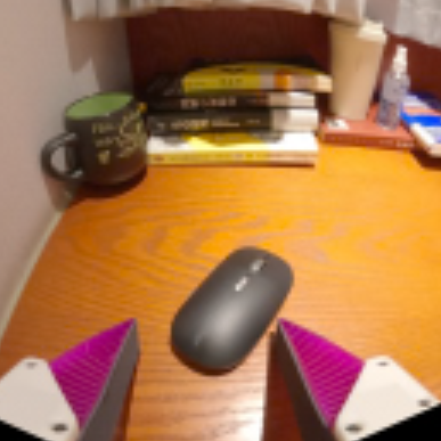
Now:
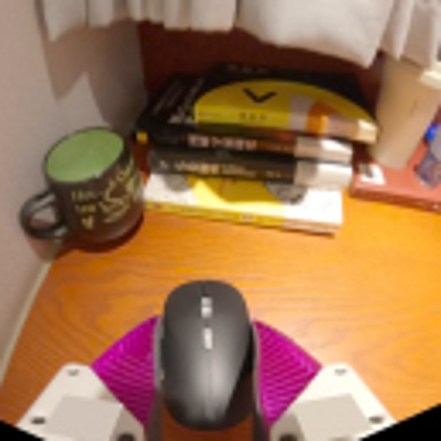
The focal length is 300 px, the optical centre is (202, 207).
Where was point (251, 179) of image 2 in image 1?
[236, 129]
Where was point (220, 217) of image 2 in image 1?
[214, 160]
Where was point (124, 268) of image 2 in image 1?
[134, 205]
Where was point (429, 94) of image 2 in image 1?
[368, 47]
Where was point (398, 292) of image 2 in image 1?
[381, 199]
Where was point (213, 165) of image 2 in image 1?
[203, 120]
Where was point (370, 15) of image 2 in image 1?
out of view
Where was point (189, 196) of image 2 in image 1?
[186, 146]
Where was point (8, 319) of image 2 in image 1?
[21, 254]
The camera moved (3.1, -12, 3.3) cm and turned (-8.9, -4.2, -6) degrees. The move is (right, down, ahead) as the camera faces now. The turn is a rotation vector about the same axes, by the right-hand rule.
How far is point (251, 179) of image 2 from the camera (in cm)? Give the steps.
In image 1: (236, 129)
Lens distortion: small
Without the rotation = (236, 129) rotated by (8.9, 4.2, 6) degrees = (272, 81)
Shift in y = 81 − 179 = -98 px
Pixels from centre = 81 − 207 = -126 px
Depth = (focal length × move down − pixels from centre × move ahead) / shift = (300 × (-12) − (-126) × 3.3) / (-98) = (-3600 − (-415.8)) / (-98) = -3184.2 / (-98) = 32.5 cm
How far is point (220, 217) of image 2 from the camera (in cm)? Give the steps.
In image 1: (214, 160)
Lens distortion: small
Without the rotation = (214, 160) rotated by (8.9, 4.2, 6) degrees = (245, 113)
Shift in y = 113 − 217 = -104 px
Pixels from centre = 113 − 207 = -94 px
Depth = (focal length × move down − pixels from centre × move ahead) / shift = (300 × (-12) − (-94) × 3.3) / (-104) = (-3600 − (-310.2)) / (-104) = -3289.8 / (-104) = 31.6 cm
